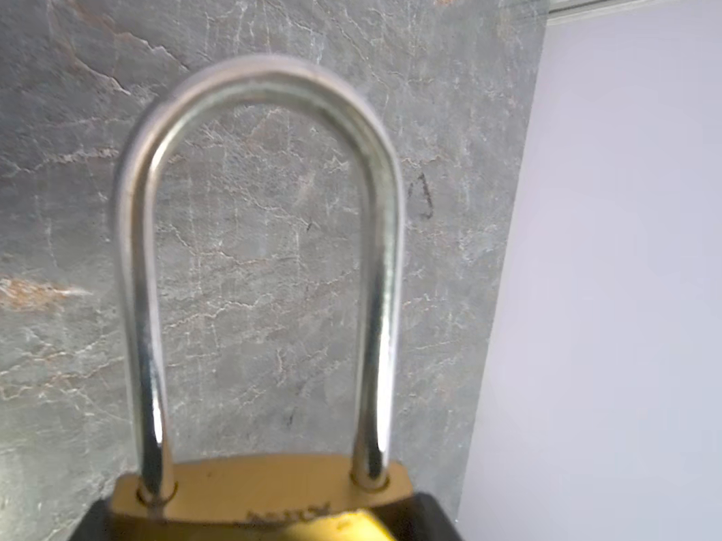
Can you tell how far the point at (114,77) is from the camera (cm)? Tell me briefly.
Measured from the camera, the point at (114,77) is 16.6 cm away.

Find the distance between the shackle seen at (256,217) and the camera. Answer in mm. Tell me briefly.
The shackle seen at (256,217) sits 243 mm from the camera.

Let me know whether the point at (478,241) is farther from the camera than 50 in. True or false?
False.

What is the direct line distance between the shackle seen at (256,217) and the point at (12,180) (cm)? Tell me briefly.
The straight-line distance between the shackle seen at (256,217) and the point at (12,180) is 12.3 cm.

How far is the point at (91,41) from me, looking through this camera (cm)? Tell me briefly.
The point at (91,41) sits 15.6 cm from the camera.

